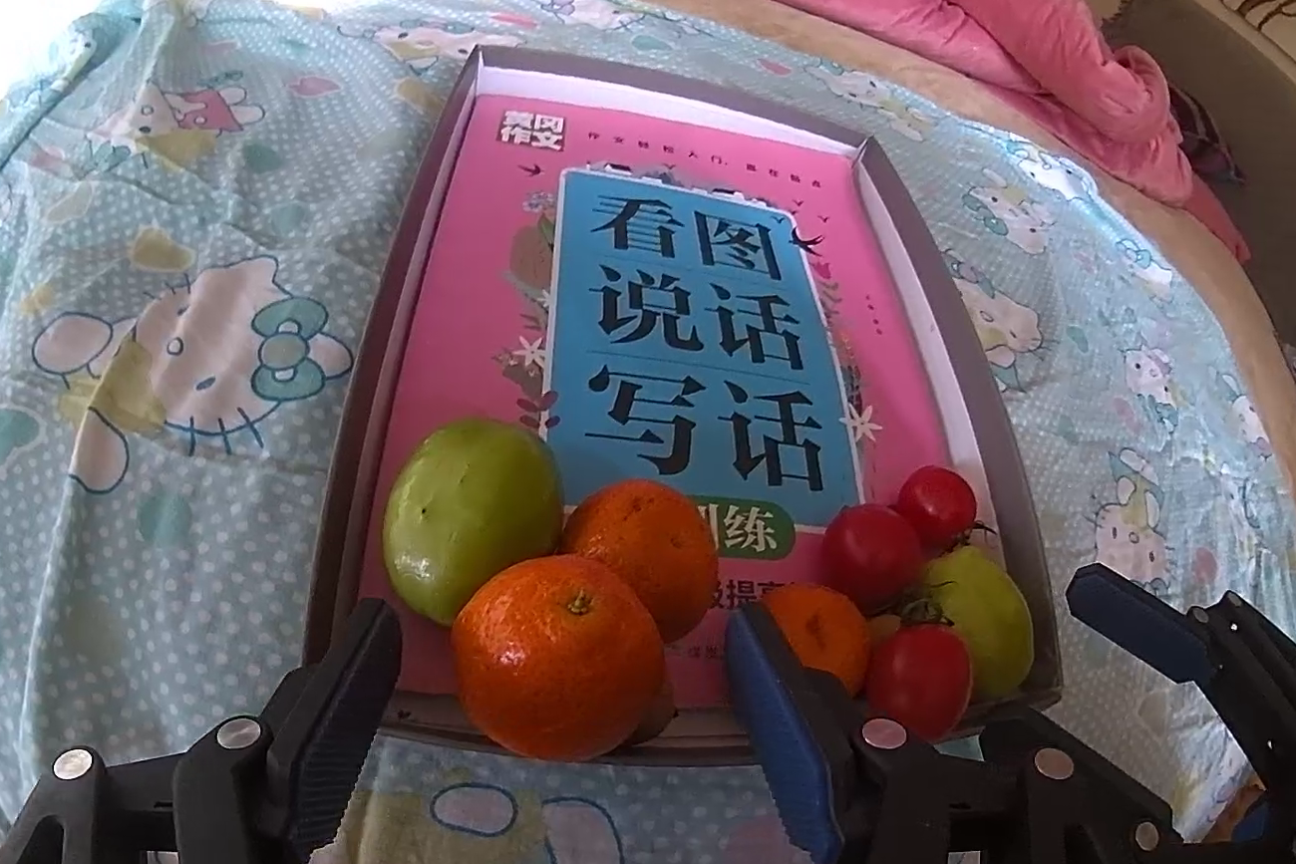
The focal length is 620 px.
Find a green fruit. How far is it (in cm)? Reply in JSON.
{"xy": [473, 532], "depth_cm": 13.2}
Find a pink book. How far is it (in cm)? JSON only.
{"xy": [682, 288], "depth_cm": 23.1}
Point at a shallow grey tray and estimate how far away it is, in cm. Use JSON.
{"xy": [907, 246], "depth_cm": 25.6}
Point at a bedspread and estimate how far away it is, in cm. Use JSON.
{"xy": [84, 328], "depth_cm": 17.6}
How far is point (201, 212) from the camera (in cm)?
21.8
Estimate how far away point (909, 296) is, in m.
0.253
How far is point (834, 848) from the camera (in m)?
0.061
